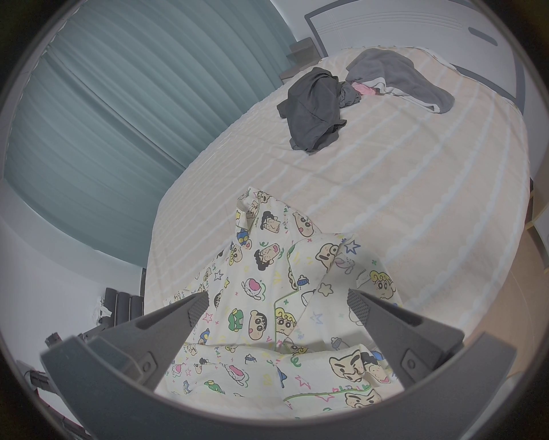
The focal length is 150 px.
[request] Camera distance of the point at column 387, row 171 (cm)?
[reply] Maybe 24.1 cm.
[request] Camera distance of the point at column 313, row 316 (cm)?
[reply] Maybe 19.7 cm.
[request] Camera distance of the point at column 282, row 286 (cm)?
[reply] Maybe 24.5 cm.
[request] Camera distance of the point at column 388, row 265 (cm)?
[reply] Maybe 18.1 cm.
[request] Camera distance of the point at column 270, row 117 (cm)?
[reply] Maybe 64.9 cm.
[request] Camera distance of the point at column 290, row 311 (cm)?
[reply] Maybe 21.7 cm.
